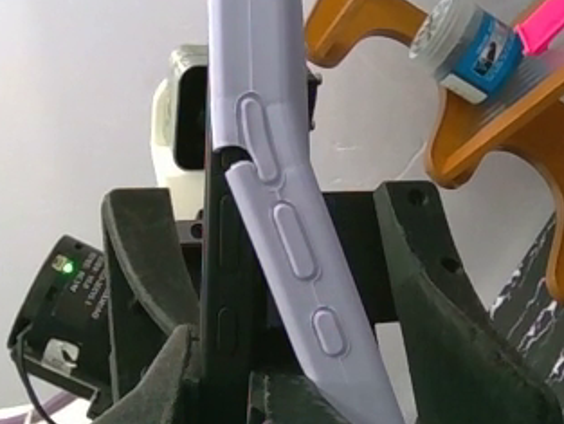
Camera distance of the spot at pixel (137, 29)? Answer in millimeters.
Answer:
733 millimeters.
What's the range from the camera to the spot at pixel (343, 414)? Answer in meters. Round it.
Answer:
0.10 meters.
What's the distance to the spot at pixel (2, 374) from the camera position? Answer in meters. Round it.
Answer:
0.78 meters.
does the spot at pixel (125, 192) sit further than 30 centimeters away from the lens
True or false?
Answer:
False.
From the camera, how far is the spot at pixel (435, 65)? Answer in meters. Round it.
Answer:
0.62 meters.
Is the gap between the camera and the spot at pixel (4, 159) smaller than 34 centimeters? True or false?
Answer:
False.
